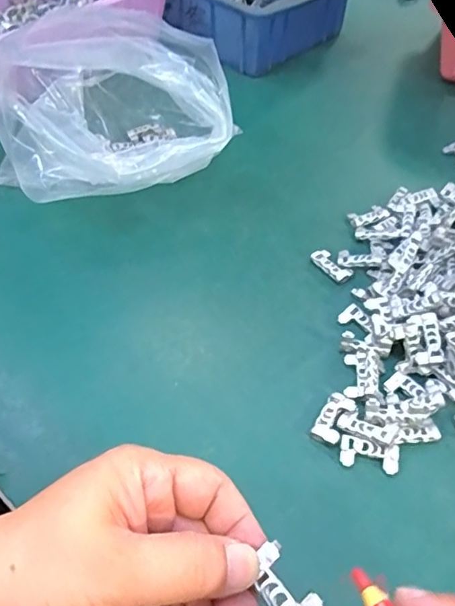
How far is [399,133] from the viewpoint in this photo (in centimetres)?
48.7

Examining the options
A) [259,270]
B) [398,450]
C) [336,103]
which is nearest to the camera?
[398,450]

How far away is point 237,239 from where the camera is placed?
1.296 feet

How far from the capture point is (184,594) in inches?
7.32

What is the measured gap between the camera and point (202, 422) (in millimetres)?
299

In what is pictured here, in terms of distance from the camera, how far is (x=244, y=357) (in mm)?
329

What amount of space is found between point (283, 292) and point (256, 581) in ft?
0.650

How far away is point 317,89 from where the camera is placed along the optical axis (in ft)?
1.767

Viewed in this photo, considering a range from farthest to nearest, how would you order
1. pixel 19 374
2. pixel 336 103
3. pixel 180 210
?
pixel 336 103
pixel 180 210
pixel 19 374

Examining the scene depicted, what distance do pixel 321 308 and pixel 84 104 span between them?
0.270 meters

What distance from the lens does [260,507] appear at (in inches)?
10.61

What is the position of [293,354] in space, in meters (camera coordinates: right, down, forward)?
(0.041, 0.032, 0.329)

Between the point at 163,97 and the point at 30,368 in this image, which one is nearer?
the point at 30,368

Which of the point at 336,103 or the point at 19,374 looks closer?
the point at 19,374

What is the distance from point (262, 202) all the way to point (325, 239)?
0.064 metres

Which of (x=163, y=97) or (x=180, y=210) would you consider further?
(x=163, y=97)

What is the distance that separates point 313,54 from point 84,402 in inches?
18.66

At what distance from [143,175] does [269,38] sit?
0.258 metres

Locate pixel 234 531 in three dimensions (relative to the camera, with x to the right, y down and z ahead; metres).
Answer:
(0.003, 0.090, 0.212)

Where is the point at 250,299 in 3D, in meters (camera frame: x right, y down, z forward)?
(0.016, -0.002, 0.359)

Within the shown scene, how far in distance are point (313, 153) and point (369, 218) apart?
0.101m

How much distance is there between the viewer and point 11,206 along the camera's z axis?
1.337 feet

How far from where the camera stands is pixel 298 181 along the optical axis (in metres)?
0.444
